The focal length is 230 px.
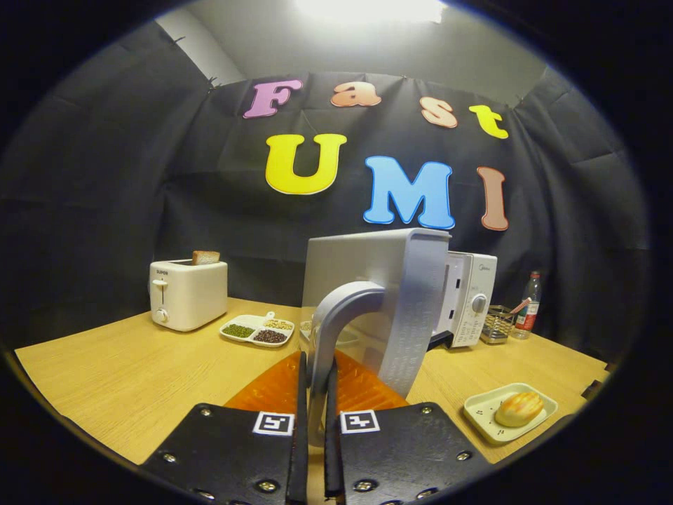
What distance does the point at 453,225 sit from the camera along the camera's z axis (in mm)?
753

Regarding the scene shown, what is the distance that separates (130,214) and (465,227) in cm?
123.1

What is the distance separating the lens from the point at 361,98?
81.1 cm

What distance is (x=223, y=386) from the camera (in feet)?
0.786

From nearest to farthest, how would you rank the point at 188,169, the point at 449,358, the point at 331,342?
the point at 331,342 < the point at 449,358 < the point at 188,169

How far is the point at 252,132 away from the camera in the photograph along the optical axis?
0.797 meters

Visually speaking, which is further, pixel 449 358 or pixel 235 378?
pixel 449 358

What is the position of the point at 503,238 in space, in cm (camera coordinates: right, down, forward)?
(67.8, -7.1, 74.5)

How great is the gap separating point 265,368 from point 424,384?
10.41 inches

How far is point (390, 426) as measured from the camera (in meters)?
0.055

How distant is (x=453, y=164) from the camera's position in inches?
30.12

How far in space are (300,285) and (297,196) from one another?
36.1 centimetres

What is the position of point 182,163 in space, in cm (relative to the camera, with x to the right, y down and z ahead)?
(-64.4, -45.3, 74.9)

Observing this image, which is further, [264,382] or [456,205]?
[456,205]

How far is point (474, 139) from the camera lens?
2.539 ft

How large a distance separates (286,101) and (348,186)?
59.2 cm

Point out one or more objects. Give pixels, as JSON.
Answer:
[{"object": "curved grey door handle", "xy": [338, 315]}, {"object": "single bread roll", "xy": [519, 408]}]

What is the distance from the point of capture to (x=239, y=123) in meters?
0.800
